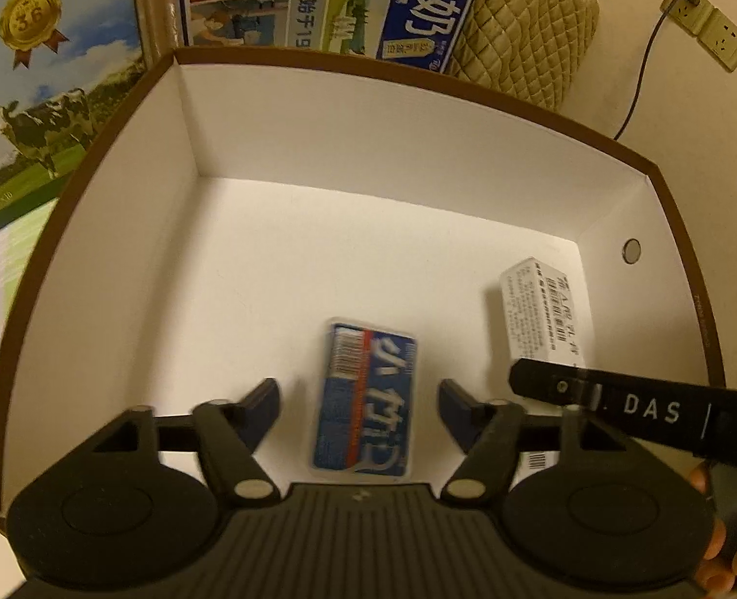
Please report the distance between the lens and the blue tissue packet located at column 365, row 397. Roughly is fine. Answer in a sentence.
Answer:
The blue tissue packet located at column 365, row 397 lies at roughly 18 cm from the camera.
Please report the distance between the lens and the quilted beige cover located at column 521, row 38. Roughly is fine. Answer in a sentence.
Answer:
The quilted beige cover located at column 521, row 38 lies at roughly 40 cm from the camera.
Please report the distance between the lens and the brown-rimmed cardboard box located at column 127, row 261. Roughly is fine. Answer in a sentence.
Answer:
The brown-rimmed cardboard box located at column 127, row 261 lies at roughly 16 cm from the camera.
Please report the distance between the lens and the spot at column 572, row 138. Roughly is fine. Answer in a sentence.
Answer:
The spot at column 572, row 138 lies at roughly 19 cm from the camera.
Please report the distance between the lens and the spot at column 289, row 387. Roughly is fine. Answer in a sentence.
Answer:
The spot at column 289, row 387 lies at roughly 20 cm from the camera.
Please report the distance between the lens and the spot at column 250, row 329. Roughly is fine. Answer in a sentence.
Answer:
The spot at column 250, row 329 lies at roughly 21 cm from the camera.
